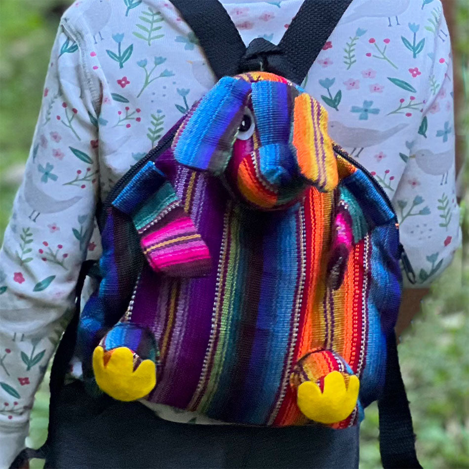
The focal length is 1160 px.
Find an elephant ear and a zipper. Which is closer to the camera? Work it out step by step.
Elephant ear: pixel (313, 143), depth ≈ 82.4 cm
Zipper: pixel (390, 205), depth ≈ 91.3 cm
Depths: 82.4 < 91.3
Answer: elephant ear
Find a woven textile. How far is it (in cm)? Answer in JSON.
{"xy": [250, 265], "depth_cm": 87.3}
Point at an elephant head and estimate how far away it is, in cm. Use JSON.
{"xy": [260, 140], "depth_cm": 83.4}
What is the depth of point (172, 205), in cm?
85.5
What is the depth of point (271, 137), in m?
0.83
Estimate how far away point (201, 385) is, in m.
0.88
